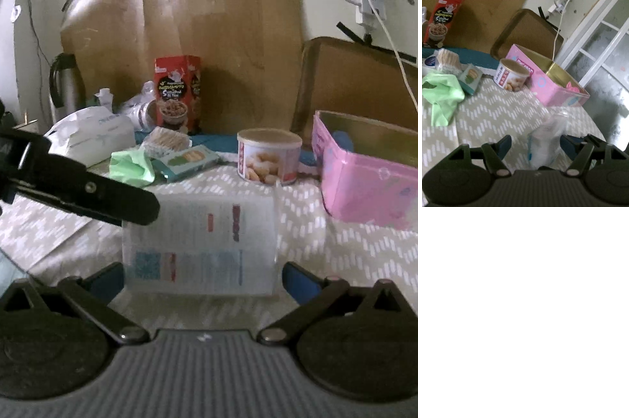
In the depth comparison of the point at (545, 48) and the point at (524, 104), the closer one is the point at (524, 104).
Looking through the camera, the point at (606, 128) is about 50.0 centimeters away.
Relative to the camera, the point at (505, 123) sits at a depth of 20.7 centimeters.
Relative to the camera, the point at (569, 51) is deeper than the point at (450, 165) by 63.5 centimeters.
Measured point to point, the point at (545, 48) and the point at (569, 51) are 19.8 centimeters apart.
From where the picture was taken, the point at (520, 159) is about 16.7 centimeters away.
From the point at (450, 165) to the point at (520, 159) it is 12.5 centimeters.
